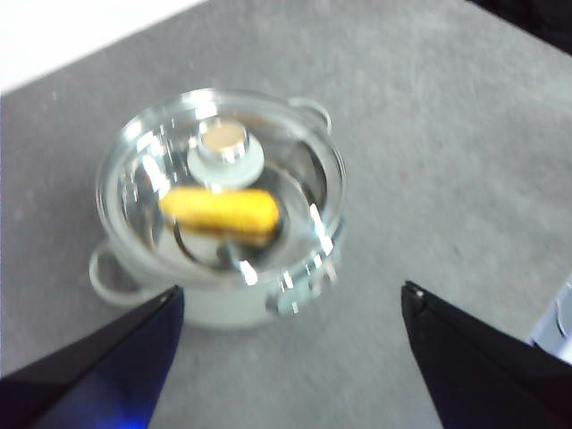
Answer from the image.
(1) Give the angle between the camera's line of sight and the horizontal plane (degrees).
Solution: 59°
